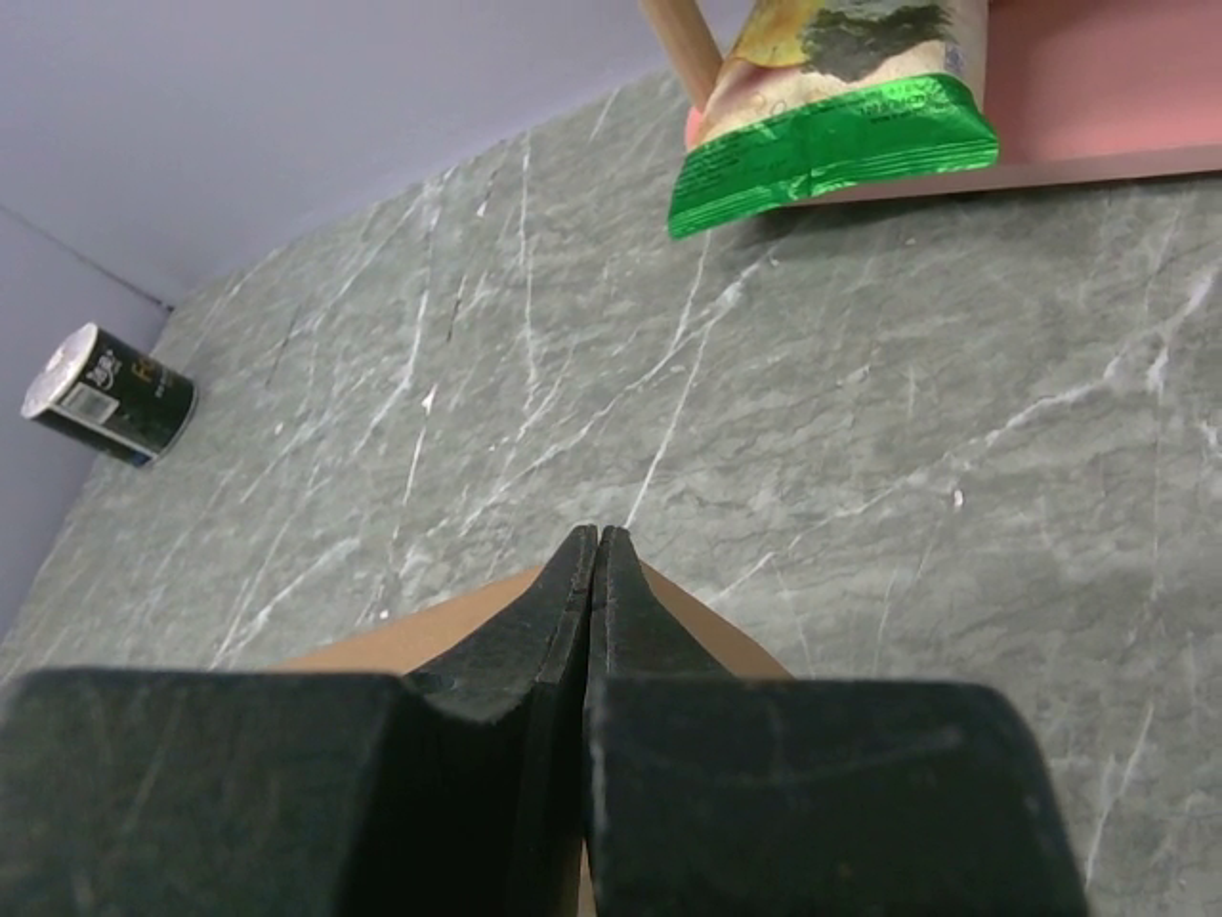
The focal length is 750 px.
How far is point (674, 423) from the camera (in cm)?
41.4
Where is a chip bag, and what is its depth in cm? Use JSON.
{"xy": [842, 94], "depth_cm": 33.4}
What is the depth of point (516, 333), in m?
0.528
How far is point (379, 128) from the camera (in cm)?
70.5
